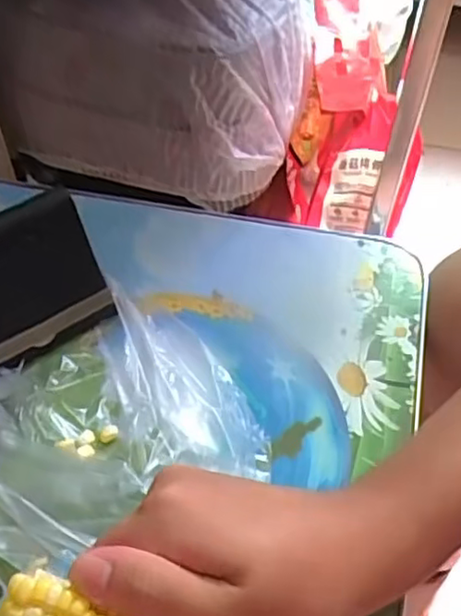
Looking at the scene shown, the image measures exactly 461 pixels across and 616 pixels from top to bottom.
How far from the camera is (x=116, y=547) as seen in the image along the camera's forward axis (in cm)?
21.8

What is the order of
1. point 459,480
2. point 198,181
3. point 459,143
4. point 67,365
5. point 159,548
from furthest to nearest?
point 459,143, point 198,181, point 67,365, point 459,480, point 159,548

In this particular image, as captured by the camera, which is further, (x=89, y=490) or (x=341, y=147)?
(x=341, y=147)

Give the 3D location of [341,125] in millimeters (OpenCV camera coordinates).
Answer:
(134, -214, 800)

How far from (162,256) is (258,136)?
40.8cm

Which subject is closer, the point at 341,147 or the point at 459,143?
the point at 341,147

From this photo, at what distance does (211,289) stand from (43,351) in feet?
0.36

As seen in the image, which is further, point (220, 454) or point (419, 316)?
point (419, 316)

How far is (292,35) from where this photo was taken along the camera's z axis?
811 mm

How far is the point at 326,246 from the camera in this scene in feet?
1.45

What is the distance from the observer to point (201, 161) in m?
0.78

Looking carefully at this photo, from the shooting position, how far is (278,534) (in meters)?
0.22

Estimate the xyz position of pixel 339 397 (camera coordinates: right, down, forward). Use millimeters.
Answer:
(63, 52, 364)

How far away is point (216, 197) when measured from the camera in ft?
2.69

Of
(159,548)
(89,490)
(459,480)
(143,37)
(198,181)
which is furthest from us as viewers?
(198,181)

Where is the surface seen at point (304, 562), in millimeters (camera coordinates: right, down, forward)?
(26, 89, 212)

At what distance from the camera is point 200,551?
0.683 feet

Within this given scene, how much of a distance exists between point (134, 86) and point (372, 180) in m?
0.34

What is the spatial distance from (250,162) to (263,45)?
0.403ft

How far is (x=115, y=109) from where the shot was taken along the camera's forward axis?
754mm

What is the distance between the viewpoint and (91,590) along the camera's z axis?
0.21 m

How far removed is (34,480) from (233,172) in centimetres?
53.4

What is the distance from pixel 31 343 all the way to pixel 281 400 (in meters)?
0.15
